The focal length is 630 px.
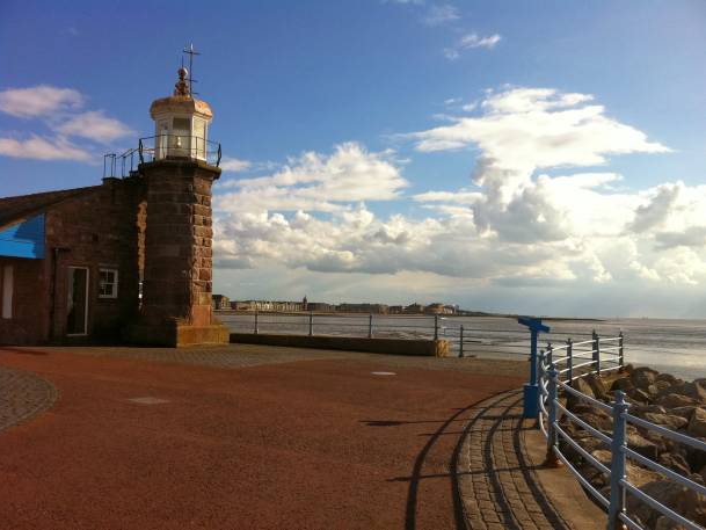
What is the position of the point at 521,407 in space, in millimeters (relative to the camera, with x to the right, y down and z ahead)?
(2461, 2089, 9248)

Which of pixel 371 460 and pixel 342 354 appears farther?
pixel 342 354

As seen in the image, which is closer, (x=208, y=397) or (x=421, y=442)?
(x=421, y=442)

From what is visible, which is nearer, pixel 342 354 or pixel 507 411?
pixel 507 411

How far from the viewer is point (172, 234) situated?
59.8ft

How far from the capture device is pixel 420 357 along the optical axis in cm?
1684

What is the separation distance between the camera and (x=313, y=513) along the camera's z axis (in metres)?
4.52

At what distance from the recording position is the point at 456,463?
594cm

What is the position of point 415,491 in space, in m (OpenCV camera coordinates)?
(0.50, 1.82, 5.07)

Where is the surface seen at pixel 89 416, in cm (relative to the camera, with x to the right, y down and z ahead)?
(-313, 181, 752)

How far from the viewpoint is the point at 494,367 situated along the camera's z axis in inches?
592

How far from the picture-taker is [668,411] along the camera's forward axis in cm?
1085

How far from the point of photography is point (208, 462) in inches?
225

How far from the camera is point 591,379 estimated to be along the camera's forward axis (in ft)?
40.3

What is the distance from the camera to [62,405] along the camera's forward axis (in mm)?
8183

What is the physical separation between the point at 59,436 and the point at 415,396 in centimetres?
537

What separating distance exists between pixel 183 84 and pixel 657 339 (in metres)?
42.6

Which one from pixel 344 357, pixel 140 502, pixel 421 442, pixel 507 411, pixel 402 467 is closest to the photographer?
pixel 140 502

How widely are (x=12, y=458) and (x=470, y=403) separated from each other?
20.5 ft

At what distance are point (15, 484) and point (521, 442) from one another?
4908 millimetres

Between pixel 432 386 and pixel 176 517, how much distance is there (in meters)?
7.39

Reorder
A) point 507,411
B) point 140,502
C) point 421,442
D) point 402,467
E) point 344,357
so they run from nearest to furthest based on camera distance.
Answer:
point 140,502 < point 402,467 < point 421,442 < point 507,411 < point 344,357

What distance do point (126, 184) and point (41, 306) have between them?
465cm
